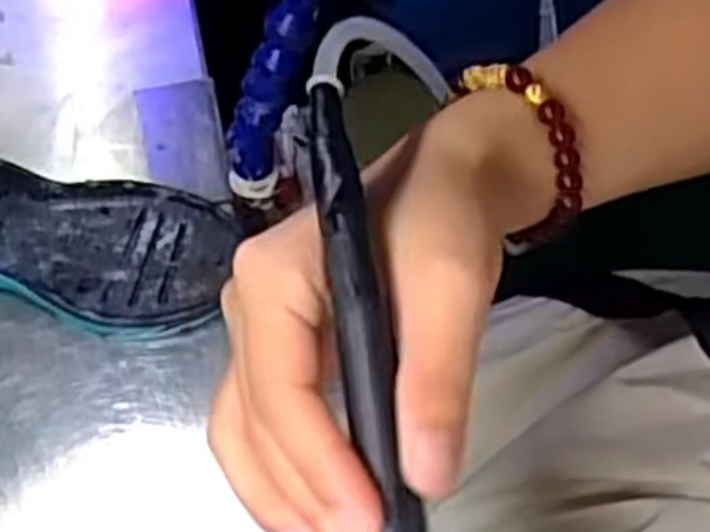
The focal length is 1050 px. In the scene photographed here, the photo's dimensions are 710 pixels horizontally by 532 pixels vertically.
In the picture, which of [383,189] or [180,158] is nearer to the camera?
[383,189]

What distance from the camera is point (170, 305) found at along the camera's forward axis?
1.858 ft

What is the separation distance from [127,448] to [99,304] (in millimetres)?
80

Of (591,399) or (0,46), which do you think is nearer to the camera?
(591,399)

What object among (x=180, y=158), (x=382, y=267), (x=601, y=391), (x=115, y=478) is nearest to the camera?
(x=382, y=267)

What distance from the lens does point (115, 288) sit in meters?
0.571

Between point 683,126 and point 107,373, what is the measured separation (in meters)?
0.345

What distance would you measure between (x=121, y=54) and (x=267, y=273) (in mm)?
432

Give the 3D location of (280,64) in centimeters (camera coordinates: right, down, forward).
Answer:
(-3.7, -10.0, 51.9)

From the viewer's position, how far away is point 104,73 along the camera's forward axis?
644 mm

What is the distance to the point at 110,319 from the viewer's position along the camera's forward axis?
56.2cm

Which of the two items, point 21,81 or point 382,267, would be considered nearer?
point 382,267

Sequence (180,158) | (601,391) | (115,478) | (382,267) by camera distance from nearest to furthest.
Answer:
(382,267) → (601,391) → (115,478) → (180,158)

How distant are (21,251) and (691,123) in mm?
374

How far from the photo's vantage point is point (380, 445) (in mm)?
251

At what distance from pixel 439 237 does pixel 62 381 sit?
35.8 centimetres

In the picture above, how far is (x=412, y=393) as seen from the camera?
0.251 meters

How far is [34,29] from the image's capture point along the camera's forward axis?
25.89 inches

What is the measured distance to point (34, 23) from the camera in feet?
2.162

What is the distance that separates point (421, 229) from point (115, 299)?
0.337 metres

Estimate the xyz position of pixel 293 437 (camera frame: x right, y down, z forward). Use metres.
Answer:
(-0.015, 0.040, 0.247)

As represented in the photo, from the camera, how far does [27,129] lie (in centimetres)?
62.7

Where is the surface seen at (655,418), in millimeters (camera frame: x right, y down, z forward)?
(119, 61, 427)
